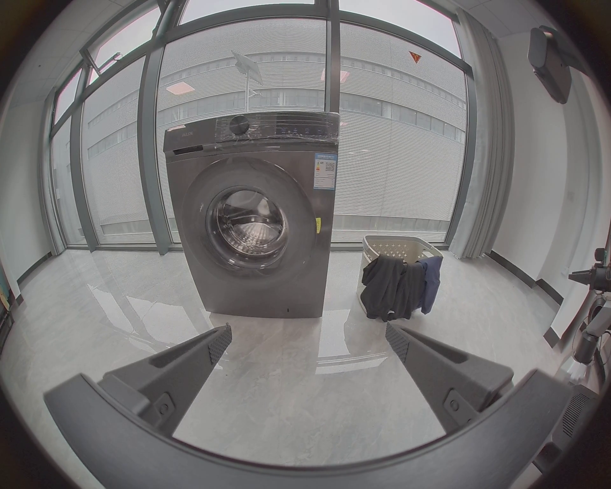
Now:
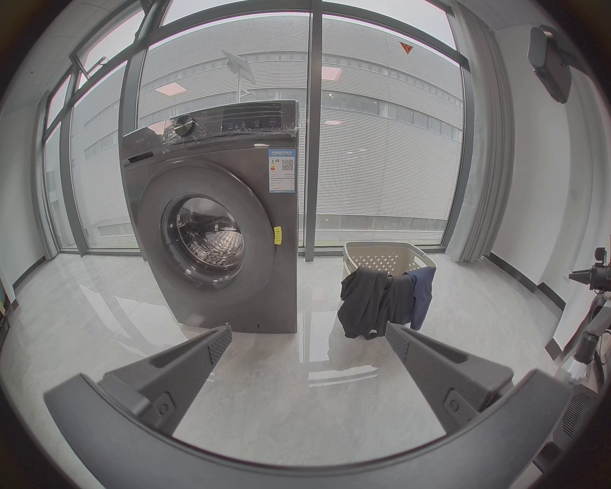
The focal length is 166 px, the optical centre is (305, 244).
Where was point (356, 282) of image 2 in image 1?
[378, 268]
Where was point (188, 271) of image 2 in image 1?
[228, 259]
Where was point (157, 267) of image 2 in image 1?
[195, 255]
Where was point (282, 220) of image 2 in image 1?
[321, 213]
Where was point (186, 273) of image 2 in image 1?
[226, 261]
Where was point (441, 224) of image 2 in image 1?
[444, 225]
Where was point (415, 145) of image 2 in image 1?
[422, 149]
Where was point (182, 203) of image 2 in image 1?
[229, 195]
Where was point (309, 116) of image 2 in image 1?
hidden
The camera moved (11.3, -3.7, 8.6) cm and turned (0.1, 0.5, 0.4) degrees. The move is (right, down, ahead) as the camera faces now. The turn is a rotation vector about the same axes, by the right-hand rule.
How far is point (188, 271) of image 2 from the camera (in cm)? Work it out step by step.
Match in image 1: (228, 259)
Lens distortion: too large to triangulate
Estimated depth ≈ 51.0 cm
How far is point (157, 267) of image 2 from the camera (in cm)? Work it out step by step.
Match in image 1: (195, 255)
Lens distortion: too large to triangulate
Estimated depth ≈ 46.8 cm
